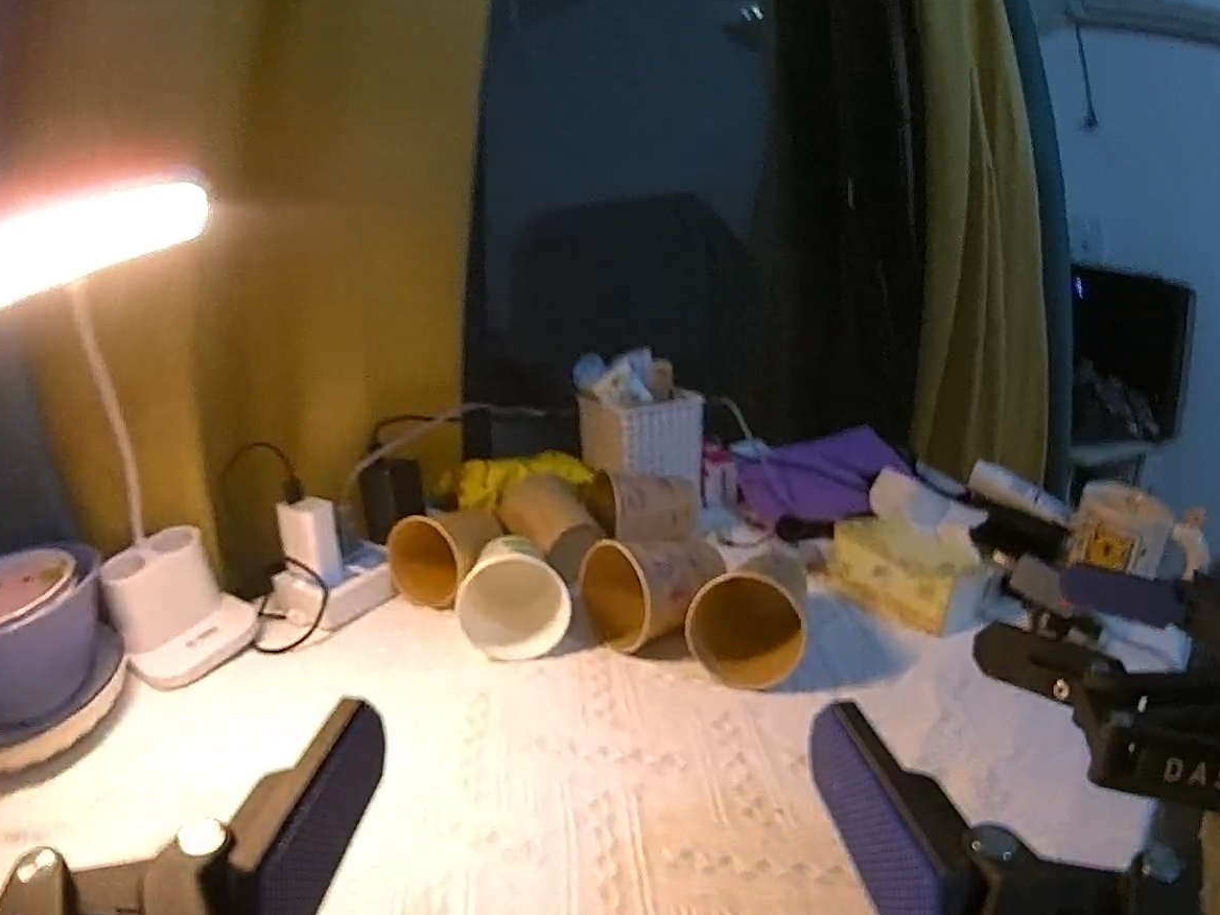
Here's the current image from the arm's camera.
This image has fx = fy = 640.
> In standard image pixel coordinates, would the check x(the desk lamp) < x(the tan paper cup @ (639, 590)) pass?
Yes
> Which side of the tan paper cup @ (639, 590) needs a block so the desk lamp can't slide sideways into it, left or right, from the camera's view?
Left
